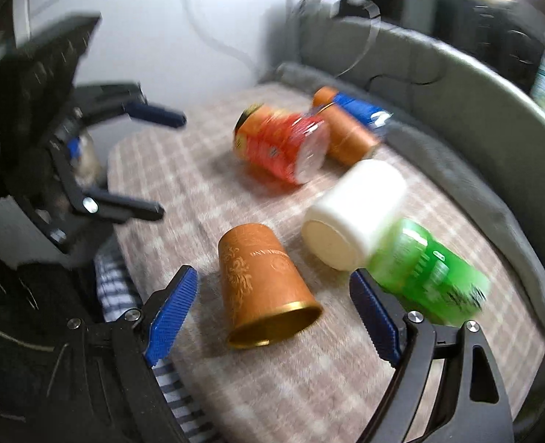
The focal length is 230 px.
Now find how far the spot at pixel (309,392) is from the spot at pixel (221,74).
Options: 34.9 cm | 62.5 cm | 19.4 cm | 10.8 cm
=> 62.5 cm
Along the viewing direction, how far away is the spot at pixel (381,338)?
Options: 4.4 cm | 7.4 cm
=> 7.4 cm
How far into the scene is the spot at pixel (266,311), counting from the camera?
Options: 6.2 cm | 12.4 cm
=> 12.4 cm
